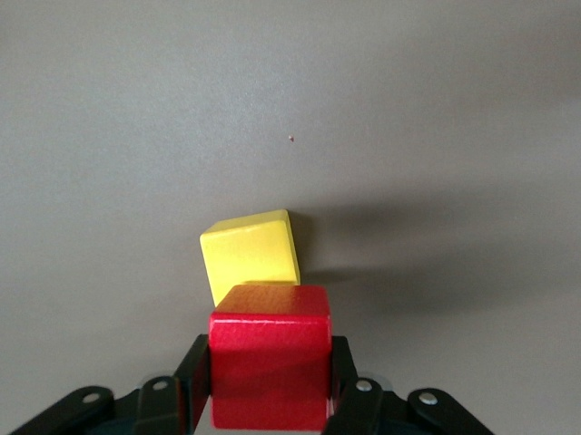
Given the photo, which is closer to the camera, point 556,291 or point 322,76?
point 322,76

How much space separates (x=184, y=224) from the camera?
237 millimetres

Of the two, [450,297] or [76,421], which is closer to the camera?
[76,421]

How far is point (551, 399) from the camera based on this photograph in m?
0.262

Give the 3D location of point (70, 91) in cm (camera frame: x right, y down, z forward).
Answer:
(-14.2, -8.3, 22.1)

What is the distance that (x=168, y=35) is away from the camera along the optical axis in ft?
0.704

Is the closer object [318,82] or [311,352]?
[311,352]

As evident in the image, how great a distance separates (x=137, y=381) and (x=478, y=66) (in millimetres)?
318

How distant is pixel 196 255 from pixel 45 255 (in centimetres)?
10.5

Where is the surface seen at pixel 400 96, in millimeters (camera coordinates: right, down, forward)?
(68, -79, 220)

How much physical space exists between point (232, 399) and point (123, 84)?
19.5cm

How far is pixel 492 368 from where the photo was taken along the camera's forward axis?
25.8 cm

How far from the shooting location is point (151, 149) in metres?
0.228

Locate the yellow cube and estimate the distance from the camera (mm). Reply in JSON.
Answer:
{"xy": [250, 256], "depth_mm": 197}

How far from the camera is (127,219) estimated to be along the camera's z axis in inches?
9.31

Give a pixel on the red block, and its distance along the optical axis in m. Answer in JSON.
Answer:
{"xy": [270, 366], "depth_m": 0.144}

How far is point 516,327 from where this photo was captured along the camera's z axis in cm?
25.1

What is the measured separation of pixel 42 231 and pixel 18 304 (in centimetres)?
5.8

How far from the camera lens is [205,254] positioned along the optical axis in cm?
19.8
